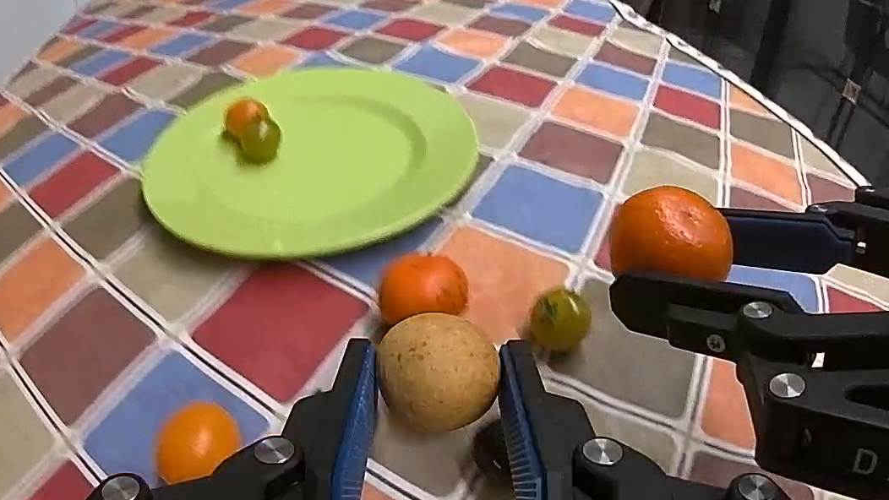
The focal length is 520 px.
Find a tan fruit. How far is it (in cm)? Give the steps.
Location: (435, 363)
Edge pixels: (378, 374), (498, 370)
Size in pixels = sqrt((498 - 378)^2 + (374 - 370)^2) = 120 px
Real size: about 2.6 cm
Depth = focal length * real size / size in pixels = 520 * 2.6 / 120 = 11.3 cm
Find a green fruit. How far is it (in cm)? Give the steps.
Location: (562, 317)
Edge pixels: (542, 346), (577, 293)
Size in pixels = sqrt((577 - 542)^2 + (346 - 293)^2) = 64 px
Real size: about 2.8 cm
Depth = focal length * real size / size in pixels = 520 * 2.8 / 64 = 22.8 cm
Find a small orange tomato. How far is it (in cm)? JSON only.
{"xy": [242, 111], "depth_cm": 33.3}
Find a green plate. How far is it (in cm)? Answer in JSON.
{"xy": [379, 149], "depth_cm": 34.2}
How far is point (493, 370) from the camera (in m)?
0.11
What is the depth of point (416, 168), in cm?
32.0
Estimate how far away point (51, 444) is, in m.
0.17
